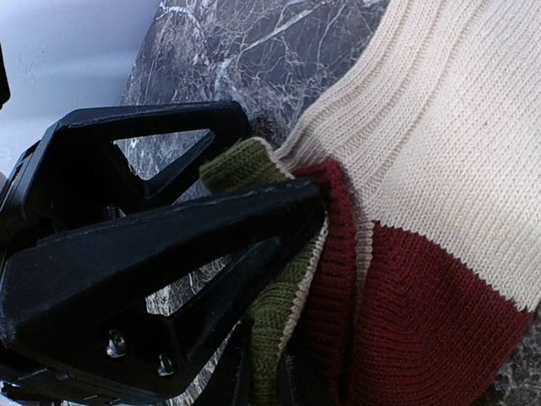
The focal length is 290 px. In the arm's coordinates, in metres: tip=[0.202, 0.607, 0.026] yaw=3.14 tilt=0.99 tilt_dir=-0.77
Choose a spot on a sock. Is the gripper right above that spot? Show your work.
Sock: pixel (428, 126)
Going straight down, the gripper lands at: (263, 349)
Error right in the picture ≈ 0.059 m
Error up in the picture ≈ 0.064 m
Picture right, in the arm's axes = (cos(yaw), sin(yaw)) = (cos(3.14), sin(3.14)) = (-1.000, 0.002)
Picture up, in the arm's axes = (-sin(yaw), cos(yaw)) = (-0.002, -1.000)
Move = error right × picture right + error up × picture up = 0.059 × (-1.000, 0.002) + 0.064 × (-0.002, -1.000) = (-0.059, -0.064) m
Goal = tip + move = (0.202, 0.607) + (-0.059, -0.064) = (0.143, 0.543) m
Length of the move = √((-0.059)² + (-0.064)²) = 0.087 m
Lined up (within 0.02 m)? 0.087 ≥ 0.02, so no
